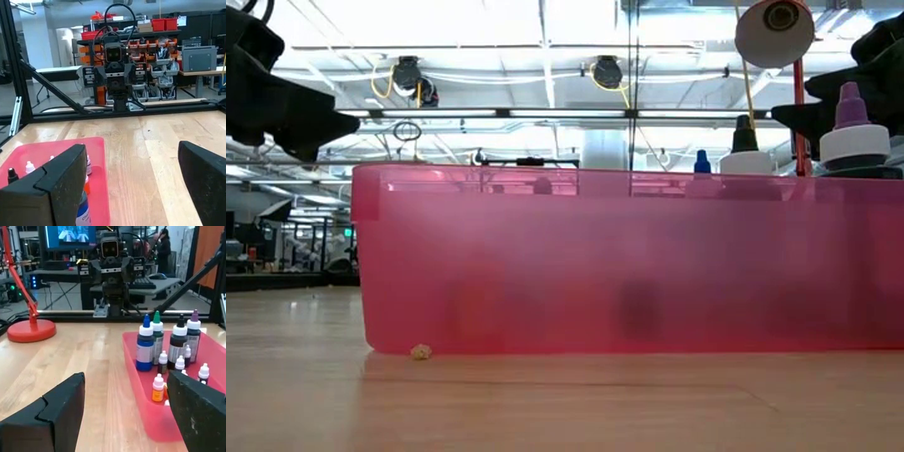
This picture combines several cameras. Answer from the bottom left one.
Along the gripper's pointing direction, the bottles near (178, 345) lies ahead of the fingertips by 29.6cm.
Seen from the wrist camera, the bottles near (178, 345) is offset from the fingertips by 13.9cm right.
